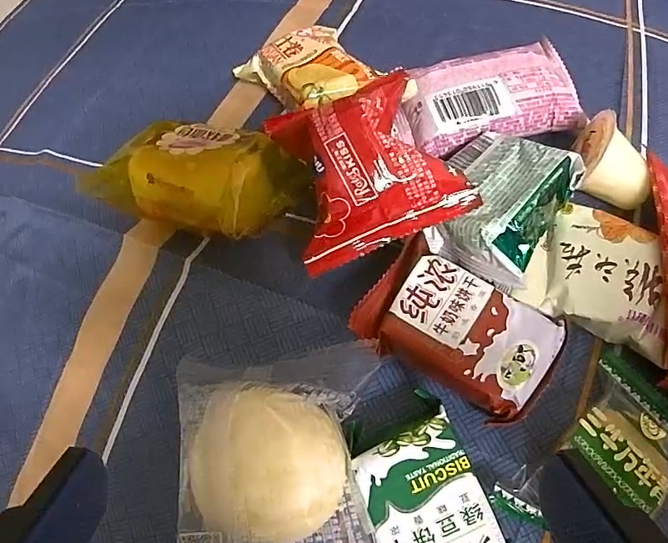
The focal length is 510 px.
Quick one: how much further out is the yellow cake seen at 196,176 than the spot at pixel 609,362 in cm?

Roughly 3.3 centimetres.

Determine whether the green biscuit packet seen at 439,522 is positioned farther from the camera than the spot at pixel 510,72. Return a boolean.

False

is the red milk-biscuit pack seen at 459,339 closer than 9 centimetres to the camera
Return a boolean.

False

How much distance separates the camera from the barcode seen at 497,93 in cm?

Roughly 23.4 centimetres.

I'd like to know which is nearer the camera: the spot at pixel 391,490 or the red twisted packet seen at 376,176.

The spot at pixel 391,490.

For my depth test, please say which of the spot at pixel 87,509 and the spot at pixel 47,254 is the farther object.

The spot at pixel 47,254.

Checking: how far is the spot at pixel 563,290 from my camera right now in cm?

Roughly 19.9 centimetres.

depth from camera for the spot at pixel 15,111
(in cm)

Roughly 35.8 centimetres.

